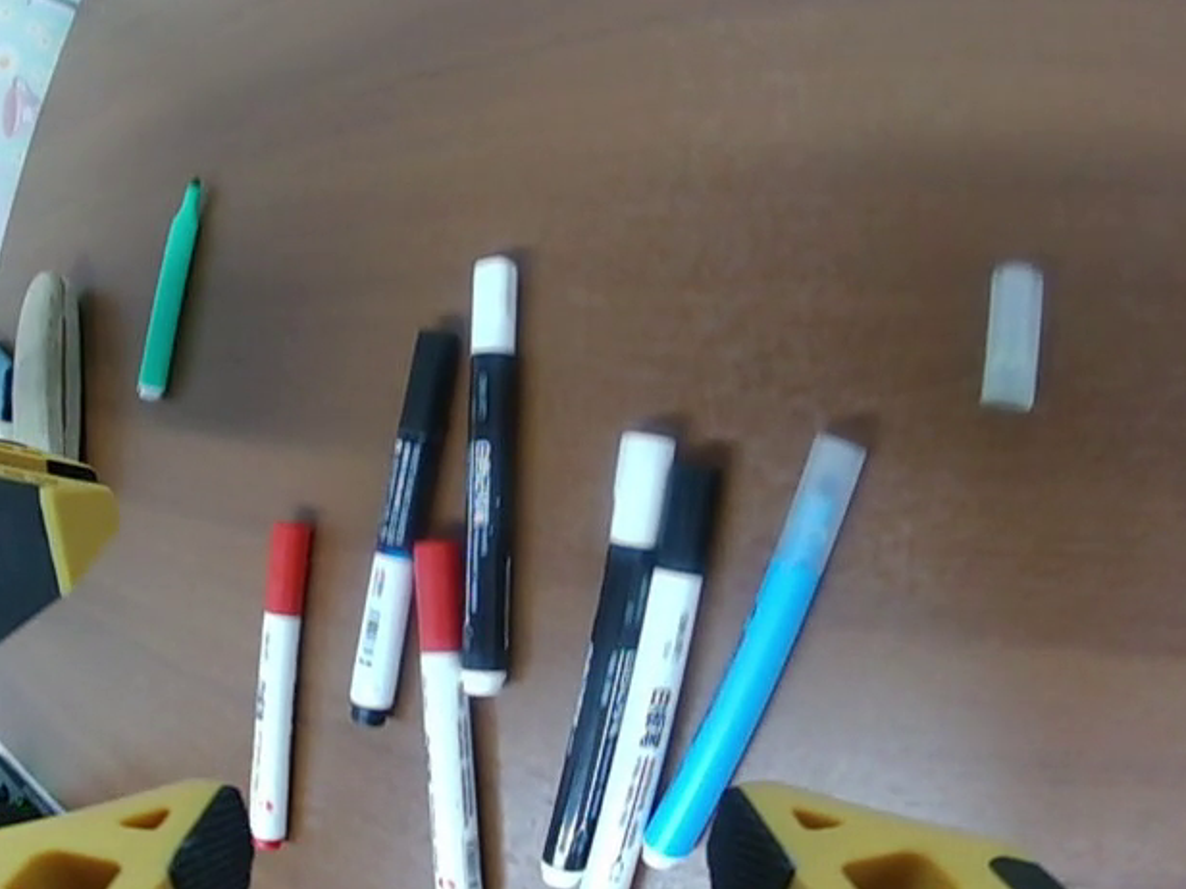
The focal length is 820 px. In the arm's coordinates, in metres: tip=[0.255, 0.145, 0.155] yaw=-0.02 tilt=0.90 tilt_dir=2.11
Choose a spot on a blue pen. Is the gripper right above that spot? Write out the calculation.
Blue pen: pixel (761, 649)
Going straight down, the gripper lands at: (799, 684)
Offset right in the picture: about -0.007 m
Offset up in the picture: about 0.012 m
Picture right, in the arm's axes = (cos(yaw), sin(yaw)) = (cos(-0.02), sin(-0.02)) = (1.000, -0.020)
Picture up, in the arm's axes = (-sin(yaw), cos(yaw)) = (0.020, 1.000)
Move = offset right * picture right + offset up * picture up = -0.007 * (1.000, -0.020) + 0.012 * (0.020, 1.000) = (-0.007, 0.012) m
New position = tip + move = (0.255, 0.145) + (-0.007, 0.012) = (0.248, 0.157) m
Length of the move = sqrt((-0.007)^2 + 0.012^2) = 0.014 m
Lined up (within 0.02 m)? 0.014 < 0.02, so yes
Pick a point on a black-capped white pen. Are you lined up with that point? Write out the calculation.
Black-capped white pen: pixel (665, 668)
Going straight down, the gripper lands at: (799, 684)
Offset right in the picture: about -0.036 m
Offset up in the picture: about 0.007 m
Picture right, in the arm's axes = (cos(yaw), sin(yaw)) = (cos(-0.02), sin(-0.02)) = (1.000, -0.020)
Picture up, in the arm's axes = (-sin(yaw), cos(yaw)) = (0.020, 1.000)
Move = offset right * picture right + offset up * picture up = -0.036 * (1.000, -0.020) + 0.007 * (0.020, 1.000) = (-0.036, 0.008) m
New position = tip + move = (0.255, 0.145) + (-0.036, 0.008) = (0.219, 0.153) m
Length of the move = sqrt((-0.036)^2 + 0.008^2) = 0.037 m
Lined up (within 0.02 m)? 0.037 >= 0.02, so no
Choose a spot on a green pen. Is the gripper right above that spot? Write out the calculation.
Green pen: pixel (170, 293)
Going straight down, the gripper lands at: (799, 684)
Offset right in the picture: about -0.301 m
Offset up in the picture: about 0.184 m
Picture right, in the arm's axes = (cos(yaw), sin(yaw)) = (cos(-0.02), sin(-0.02)) = (1.000, -0.020)
Picture up, in the arm's axes = (-sin(yaw), cos(yaw)) = (0.020, 1.000)
Move = offset right * picture right + offset up * picture up = -0.301 * (1.000, -0.020) + 0.184 * (0.020, 1.000) = (-0.297, 0.190) m
New position = tip + move = (0.255, 0.145) + (-0.297, 0.190) = (-0.042, 0.335) m
Length of the move = sqrt((-0.297)^2 + 0.190^2) = 0.353 m
Lined up (within 0.02 m)? 0.353 >= 0.02, so no
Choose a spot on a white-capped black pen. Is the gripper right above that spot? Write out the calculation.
White-capped black pen: pixel (617, 630)
Going straight down, the gripper lands at: (799, 684)
Offset right in the picture: about -0.051 m
Offset up in the picture: about 0.019 m
Picture right, in the arm's axes = (cos(yaw), sin(yaw)) = (cos(-0.02), sin(-0.02)) = (1.000, -0.020)
Picture up, in the arm's axes = (-sin(yaw), cos(yaw)) = (0.020, 1.000)
Move = offset right * picture right + offset up * picture up = -0.051 * (1.000, -0.020) + 0.019 * (0.020, 1.000) = (-0.051, 0.020) m
New position = tip + move = (0.255, 0.145) + (-0.051, 0.020) = (0.204, 0.165) m
Length of the move = sqrt((-0.051)^2 + 0.020^2) = 0.055 m
Lined up (within 0.02 m)? 0.055 >= 0.02, so no
